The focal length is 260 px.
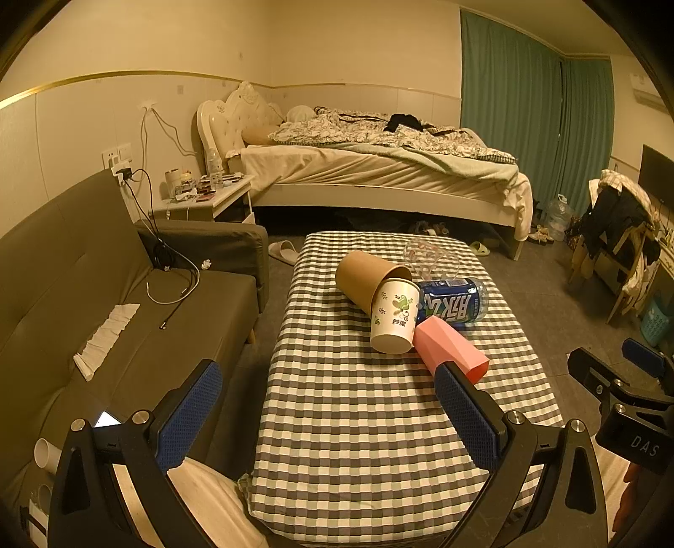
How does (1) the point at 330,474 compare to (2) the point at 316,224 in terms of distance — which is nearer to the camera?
(1) the point at 330,474

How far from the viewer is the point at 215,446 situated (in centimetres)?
62.5

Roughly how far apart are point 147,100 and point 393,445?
1460 millimetres

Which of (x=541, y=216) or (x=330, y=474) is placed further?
(x=541, y=216)

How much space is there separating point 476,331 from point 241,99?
6.824 ft

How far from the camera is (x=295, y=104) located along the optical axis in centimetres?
226.6

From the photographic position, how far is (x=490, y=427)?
6.2 centimetres

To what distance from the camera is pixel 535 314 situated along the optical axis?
1060 millimetres

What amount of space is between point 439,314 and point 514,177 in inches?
57.22

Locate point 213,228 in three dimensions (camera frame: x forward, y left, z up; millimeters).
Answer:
(800, 383, 202)

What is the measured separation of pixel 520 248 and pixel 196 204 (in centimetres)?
194.0

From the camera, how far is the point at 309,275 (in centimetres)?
45.8

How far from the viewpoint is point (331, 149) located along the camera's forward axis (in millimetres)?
1307

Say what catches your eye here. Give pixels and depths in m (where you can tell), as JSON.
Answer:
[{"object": "pink faceted cup", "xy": [449, 348], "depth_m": 0.265}, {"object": "bed", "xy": [379, 169], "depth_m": 1.294}, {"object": "brown paper cup", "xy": [367, 276], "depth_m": 0.340}, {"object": "sofa", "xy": [84, 295]}]

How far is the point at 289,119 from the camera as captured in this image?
5.430 ft

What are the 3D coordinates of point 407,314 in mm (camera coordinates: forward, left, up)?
(305, -97, -32)

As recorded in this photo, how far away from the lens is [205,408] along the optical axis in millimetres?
89

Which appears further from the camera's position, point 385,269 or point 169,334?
point 169,334
